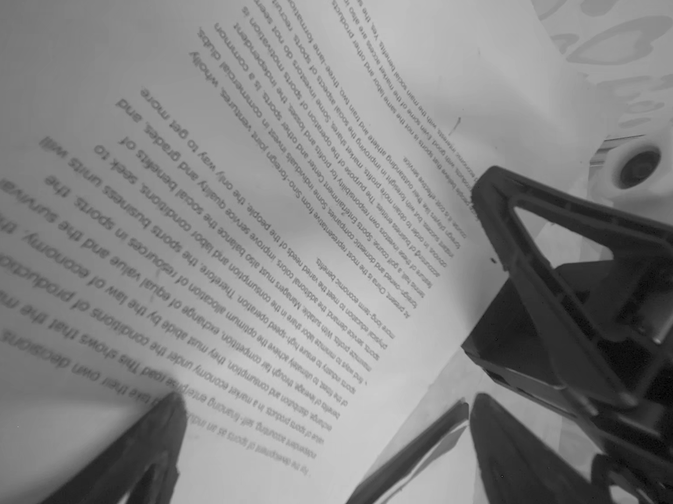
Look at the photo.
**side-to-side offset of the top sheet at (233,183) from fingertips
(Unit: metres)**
0.031 m to the left.

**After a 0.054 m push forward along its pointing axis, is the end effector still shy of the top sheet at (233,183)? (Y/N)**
N.

